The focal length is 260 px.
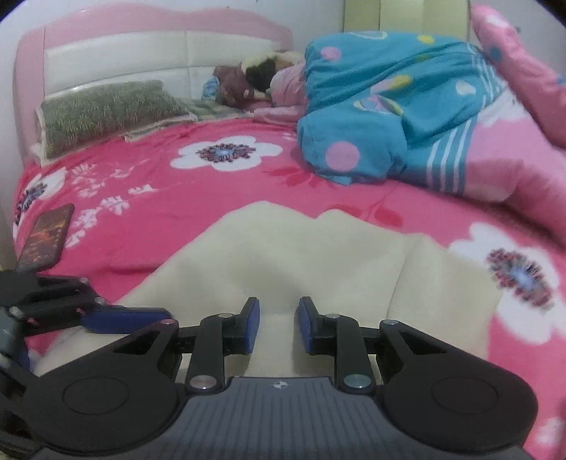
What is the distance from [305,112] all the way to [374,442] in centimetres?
79.9

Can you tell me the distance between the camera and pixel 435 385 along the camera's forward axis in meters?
0.05

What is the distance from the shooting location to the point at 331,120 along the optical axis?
49.8cm

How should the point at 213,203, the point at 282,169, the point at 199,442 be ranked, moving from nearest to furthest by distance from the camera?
the point at 199,442
the point at 213,203
the point at 282,169

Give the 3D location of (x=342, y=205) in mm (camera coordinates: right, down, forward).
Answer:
(100, -61, 414)

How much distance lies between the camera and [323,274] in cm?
16.0

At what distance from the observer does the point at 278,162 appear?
57.4 cm

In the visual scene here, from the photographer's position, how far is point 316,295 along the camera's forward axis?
5.91 inches

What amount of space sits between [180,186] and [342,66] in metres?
0.57

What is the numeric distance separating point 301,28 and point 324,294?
1.98 meters

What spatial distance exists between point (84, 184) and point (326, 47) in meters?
0.77

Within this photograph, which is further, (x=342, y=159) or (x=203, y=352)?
(x=342, y=159)

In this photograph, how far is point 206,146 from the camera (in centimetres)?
67.0

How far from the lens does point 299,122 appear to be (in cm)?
54.5

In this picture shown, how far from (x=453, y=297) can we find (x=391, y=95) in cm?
60.6

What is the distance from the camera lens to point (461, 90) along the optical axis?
46.4 cm

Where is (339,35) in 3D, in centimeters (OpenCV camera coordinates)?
(18.9, -66.9, 64.2)

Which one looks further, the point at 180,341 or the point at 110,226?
the point at 110,226

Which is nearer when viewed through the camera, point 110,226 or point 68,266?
point 68,266

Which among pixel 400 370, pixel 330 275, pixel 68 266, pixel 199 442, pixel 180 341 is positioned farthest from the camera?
pixel 68 266

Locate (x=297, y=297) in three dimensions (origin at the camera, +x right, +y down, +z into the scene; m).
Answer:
(0.010, 0.031, 0.151)

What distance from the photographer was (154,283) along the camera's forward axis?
0.19 m

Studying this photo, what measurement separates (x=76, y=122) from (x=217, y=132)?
1.546 feet
